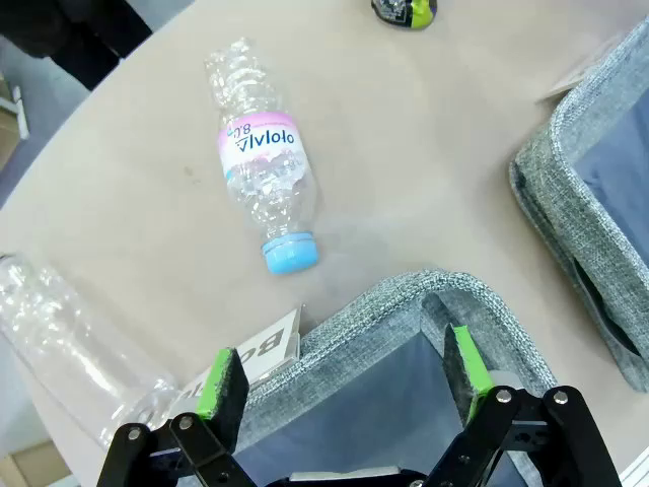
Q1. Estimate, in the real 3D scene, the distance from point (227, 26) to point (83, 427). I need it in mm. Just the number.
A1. 405

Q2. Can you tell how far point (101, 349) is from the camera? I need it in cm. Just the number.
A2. 27.5

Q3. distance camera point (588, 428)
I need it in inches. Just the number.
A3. 2.7

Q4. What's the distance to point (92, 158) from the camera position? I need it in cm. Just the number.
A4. 29.6

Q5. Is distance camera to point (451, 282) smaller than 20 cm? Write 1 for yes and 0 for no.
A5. 1

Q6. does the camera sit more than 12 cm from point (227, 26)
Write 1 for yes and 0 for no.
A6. 1

